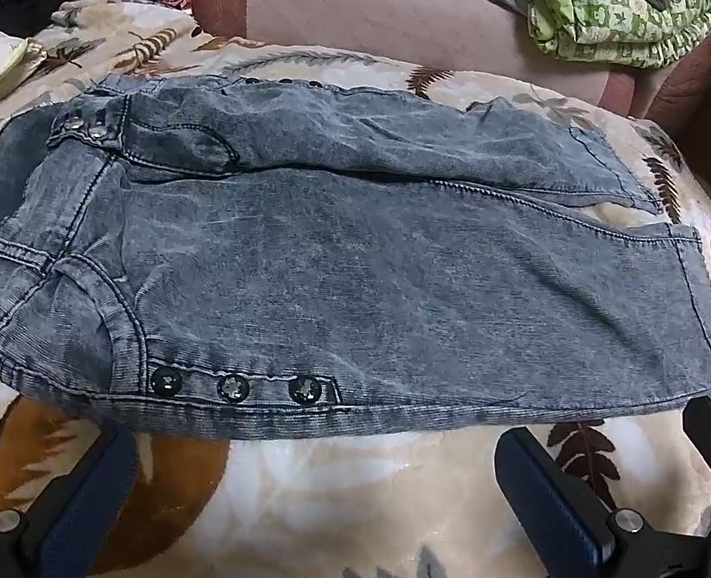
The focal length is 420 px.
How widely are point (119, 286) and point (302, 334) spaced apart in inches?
3.85

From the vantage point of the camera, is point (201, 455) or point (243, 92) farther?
point (243, 92)

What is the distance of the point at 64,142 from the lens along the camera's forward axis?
0.240 meters

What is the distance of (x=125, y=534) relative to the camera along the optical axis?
139 mm

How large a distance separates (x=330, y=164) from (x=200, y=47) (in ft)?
1.247

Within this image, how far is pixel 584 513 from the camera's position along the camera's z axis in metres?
0.071

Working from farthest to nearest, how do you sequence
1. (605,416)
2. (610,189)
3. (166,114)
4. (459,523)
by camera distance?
(610,189)
(166,114)
(605,416)
(459,523)

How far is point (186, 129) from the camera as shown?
0.879 ft

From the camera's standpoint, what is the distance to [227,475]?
0.546ft

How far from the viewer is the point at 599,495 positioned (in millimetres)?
194

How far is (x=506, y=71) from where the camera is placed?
2.008ft

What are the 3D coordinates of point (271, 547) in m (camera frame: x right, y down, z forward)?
(-0.034, 0.110, 0.153)

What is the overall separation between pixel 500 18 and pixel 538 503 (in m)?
0.704

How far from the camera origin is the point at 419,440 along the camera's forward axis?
0.196 m

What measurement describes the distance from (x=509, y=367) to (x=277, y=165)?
202 millimetres

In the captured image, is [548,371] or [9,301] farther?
[548,371]

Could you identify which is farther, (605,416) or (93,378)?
(605,416)

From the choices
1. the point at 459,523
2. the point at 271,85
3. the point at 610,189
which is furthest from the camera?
the point at 610,189

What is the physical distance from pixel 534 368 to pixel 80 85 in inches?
18.67

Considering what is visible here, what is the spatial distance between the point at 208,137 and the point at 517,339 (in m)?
0.244

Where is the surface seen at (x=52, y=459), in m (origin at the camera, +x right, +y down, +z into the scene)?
(-0.135, 0.077, 0.143)

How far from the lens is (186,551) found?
5.61 inches

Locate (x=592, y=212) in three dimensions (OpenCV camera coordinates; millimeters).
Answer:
(249, -81, 387)
